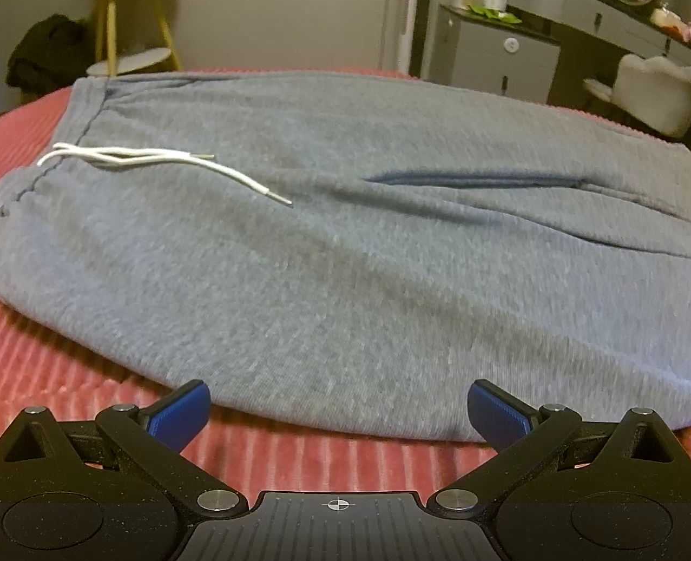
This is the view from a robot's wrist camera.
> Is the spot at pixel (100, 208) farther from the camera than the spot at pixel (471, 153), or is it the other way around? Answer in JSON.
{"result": "spot at pixel (471, 153)"}
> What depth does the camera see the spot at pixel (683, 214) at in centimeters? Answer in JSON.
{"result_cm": 36.3}
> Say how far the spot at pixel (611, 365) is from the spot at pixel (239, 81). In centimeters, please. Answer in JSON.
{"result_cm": 49.7}
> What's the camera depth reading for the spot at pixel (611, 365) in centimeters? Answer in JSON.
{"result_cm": 20.1}
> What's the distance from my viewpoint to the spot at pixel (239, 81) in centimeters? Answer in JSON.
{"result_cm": 46.3}
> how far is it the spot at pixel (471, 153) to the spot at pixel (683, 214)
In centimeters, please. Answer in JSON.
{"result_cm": 29.9}
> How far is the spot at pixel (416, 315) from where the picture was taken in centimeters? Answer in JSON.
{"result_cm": 22.8}
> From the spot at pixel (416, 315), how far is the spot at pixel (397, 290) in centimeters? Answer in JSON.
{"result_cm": 1.8}
